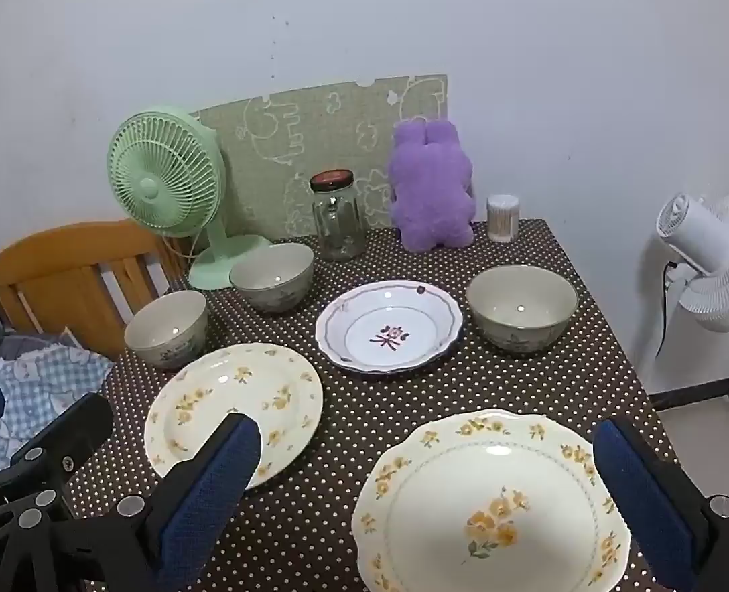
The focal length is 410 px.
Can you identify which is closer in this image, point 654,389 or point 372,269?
point 372,269

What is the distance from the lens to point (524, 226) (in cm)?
71.5

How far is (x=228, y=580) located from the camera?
276mm

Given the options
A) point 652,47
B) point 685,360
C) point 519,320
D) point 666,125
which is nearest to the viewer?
point 519,320

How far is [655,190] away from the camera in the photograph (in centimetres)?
67.9

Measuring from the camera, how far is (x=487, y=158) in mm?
694

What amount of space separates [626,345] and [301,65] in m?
0.994

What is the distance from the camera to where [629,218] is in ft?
2.369

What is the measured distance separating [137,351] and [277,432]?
0.213 meters

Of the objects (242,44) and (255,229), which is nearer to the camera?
(242,44)

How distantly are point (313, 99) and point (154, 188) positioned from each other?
310mm

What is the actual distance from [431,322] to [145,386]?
39.5cm

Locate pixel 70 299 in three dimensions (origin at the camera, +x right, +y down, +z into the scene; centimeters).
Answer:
(-80.8, 0.8, 91.8)

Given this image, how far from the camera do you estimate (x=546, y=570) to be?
233 millimetres

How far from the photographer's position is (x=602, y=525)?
0.241 m

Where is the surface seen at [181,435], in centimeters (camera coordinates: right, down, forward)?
(-20.2, 14.8, 40.0)

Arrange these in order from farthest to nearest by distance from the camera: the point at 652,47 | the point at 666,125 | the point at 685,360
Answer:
the point at 685,360
the point at 666,125
the point at 652,47

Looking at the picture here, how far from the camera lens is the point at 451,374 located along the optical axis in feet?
1.444

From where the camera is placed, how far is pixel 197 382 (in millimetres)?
454

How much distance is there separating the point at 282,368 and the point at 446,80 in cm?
52.7

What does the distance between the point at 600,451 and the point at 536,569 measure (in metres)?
0.219

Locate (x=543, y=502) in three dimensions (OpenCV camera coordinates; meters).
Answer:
(0.139, 0.169, 0.282)

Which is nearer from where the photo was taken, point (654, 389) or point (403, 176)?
point (403, 176)
